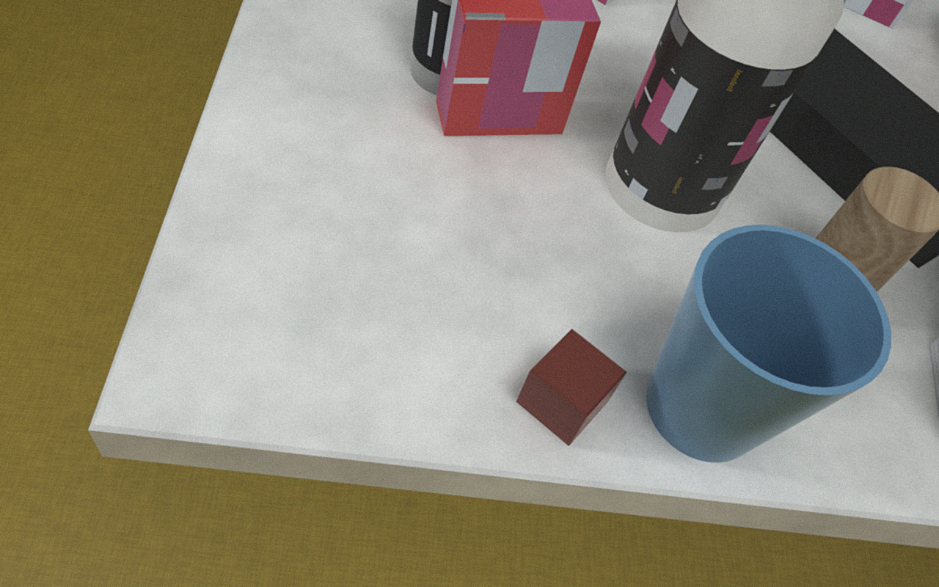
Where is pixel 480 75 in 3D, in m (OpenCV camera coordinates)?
(0.006, -0.112, 0.412)

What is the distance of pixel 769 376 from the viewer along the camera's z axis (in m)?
0.279

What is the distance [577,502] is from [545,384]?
64 mm

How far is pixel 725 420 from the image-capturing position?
0.313 metres

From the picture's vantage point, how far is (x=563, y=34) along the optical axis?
0.400m

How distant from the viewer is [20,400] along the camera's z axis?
3.331ft

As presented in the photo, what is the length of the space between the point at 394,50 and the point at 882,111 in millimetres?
288

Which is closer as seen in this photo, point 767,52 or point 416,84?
point 767,52

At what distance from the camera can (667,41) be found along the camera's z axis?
0.365 m

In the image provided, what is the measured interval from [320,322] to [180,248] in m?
0.076

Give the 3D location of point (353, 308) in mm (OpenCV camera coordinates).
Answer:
(-53, 7, 370)

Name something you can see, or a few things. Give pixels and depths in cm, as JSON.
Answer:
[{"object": "cup", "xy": [773, 326], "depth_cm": 35.1}, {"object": "cylinder", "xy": [884, 222], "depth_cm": 35.6}]

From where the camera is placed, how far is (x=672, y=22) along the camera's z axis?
362 mm

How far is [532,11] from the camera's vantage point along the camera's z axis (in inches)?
15.42

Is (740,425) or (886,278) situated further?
(886,278)

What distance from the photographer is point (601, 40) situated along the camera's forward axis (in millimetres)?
517

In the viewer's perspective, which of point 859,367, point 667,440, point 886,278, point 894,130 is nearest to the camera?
point 859,367

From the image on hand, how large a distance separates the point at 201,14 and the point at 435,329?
4.362 ft
